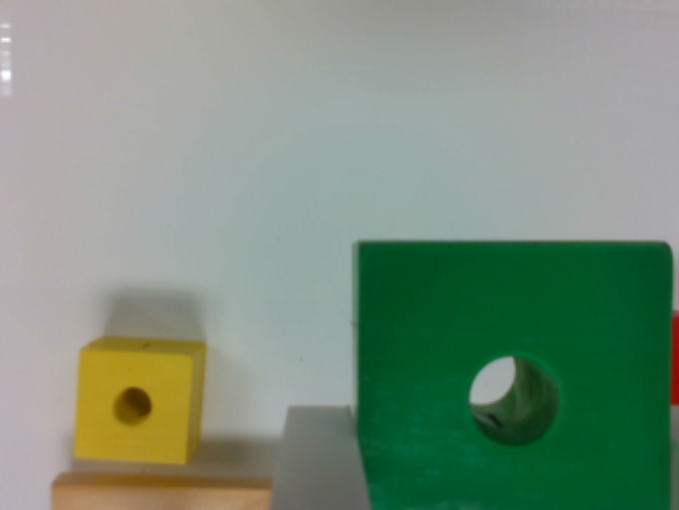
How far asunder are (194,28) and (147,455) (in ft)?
0.641

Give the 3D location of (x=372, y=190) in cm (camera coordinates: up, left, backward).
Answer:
(3.0, -1.5, -31.2)

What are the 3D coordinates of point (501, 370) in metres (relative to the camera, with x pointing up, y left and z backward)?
(-0.057, -0.079, -0.319)

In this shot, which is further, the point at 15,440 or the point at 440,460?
the point at 15,440

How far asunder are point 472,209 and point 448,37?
8.2cm

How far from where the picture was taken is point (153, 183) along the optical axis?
0.310 meters

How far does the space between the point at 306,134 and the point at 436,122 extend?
2.44 inches

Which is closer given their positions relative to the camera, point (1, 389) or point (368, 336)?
point (368, 336)

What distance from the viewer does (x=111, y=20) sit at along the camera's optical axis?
0.304 meters

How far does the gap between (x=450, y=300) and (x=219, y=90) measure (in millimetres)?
231

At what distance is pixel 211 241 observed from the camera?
31.2 centimetres

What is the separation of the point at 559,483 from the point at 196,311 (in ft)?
0.762

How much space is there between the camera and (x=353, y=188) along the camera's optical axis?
312 millimetres

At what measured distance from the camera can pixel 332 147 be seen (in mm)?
310

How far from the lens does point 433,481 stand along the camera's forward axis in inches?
4.19

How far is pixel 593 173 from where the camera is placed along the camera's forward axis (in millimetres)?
314

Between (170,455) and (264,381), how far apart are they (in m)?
0.054

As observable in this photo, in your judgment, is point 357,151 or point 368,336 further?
point 357,151

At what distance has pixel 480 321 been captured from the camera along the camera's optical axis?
10.6cm

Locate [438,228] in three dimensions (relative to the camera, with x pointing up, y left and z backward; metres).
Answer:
(0.012, -0.047, -0.315)

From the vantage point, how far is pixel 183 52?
0.306 metres
